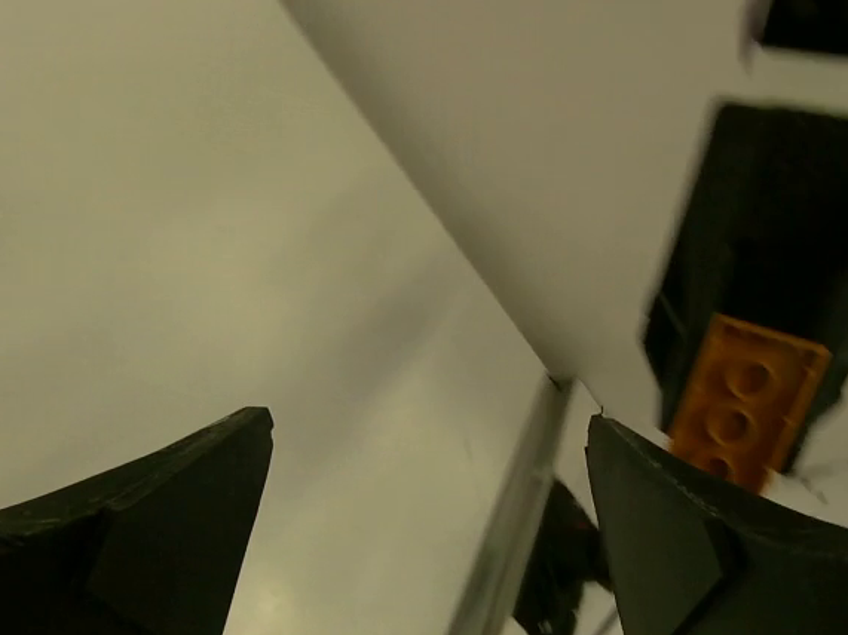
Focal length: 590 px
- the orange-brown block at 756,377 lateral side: right
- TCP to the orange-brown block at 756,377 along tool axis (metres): 0.028
